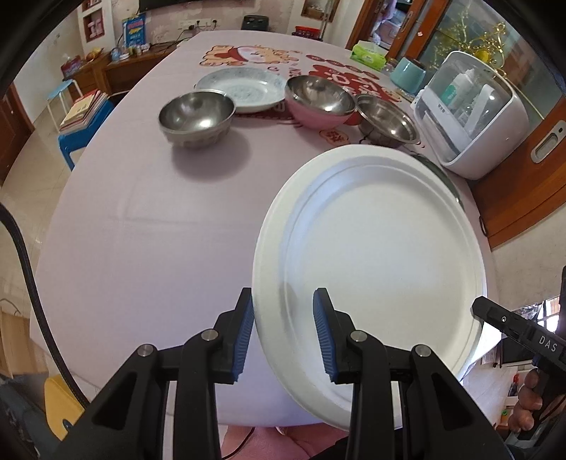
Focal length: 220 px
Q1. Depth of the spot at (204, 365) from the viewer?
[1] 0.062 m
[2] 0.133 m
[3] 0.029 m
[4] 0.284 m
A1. [1] 0.062 m

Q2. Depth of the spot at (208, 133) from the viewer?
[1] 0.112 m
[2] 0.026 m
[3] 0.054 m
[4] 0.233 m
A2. [4] 0.233 m

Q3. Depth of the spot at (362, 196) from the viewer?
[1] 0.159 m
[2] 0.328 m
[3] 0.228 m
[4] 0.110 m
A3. [1] 0.159 m

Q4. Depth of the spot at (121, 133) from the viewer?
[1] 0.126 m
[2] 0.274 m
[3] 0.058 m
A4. [2] 0.274 m

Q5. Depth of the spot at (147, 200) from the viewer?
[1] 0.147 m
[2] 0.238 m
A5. [2] 0.238 m

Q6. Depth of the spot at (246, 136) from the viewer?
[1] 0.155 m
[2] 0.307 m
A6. [2] 0.307 m

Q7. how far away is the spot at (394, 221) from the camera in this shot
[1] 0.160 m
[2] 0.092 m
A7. [1] 0.160 m

